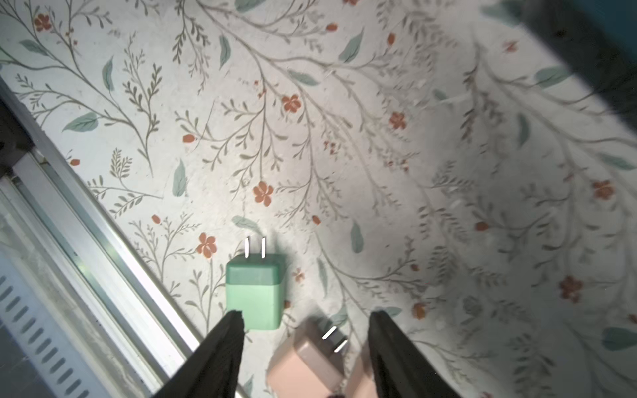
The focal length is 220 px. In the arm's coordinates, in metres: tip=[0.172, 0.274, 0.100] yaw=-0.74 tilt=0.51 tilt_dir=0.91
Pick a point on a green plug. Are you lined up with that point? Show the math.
Green plug: at (255, 295)
Going straight down, the gripper lands at: (316, 267)
Error right in the picture ≈ -0.044 m
Error up in the picture ≈ -0.013 m
Picture right, in the arm's axes = (cos(yaw), sin(yaw)) = (cos(-0.74), sin(-0.74)) = (0.738, -0.674)
Picture up, in the arm's axes = (-sin(yaw), cos(yaw)) = (0.674, 0.738)
Move = error right · picture right + error up · picture up = -0.044 · (0.738, -0.674) + (-0.013) · (0.674, 0.738) = (-0.041, 0.020) m
New position = tip + move = (0.172, 0.274) + (-0.041, 0.020) = (0.131, 0.294) m
Length of the move = √((-0.041)² + 0.020²) = 0.046 m
Lined up (within 0.02 m)? 0.046 ≥ 0.02, so no
